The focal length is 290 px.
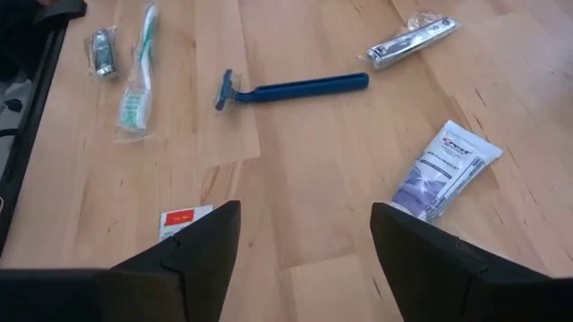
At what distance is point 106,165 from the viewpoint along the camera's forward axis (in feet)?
0.738

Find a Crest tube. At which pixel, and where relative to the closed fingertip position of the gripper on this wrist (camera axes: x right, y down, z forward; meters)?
[443,165], offset (0.083, -0.016, 0.059)

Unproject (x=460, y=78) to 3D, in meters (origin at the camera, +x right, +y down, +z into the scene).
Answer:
(0.130, -0.062, 0.211)

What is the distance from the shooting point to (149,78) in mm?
255

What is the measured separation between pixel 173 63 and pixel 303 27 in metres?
0.123

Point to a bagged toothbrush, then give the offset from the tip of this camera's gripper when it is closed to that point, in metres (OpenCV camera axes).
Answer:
[139,84], offset (-0.137, -0.087, 0.144)

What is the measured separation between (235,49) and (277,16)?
53mm

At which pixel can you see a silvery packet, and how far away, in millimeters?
(412, 40), 220 millimeters

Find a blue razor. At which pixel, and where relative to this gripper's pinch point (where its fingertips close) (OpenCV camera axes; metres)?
[291, 88], offset (-0.005, -0.075, 0.112)

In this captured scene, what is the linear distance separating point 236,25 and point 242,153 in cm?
14.3

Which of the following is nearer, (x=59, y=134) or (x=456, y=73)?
(x=456, y=73)

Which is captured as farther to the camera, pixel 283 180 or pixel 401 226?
pixel 283 180

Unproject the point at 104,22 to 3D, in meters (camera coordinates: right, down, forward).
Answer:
(-0.196, -0.153, 0.315)

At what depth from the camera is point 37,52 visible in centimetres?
31.5

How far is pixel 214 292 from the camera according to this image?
79mm

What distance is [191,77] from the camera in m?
0.255

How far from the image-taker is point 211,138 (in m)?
0.221

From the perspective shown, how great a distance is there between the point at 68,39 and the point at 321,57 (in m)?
0.278

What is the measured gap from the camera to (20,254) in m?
0.202

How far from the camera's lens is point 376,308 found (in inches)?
6.03

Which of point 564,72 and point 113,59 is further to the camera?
point 113,59
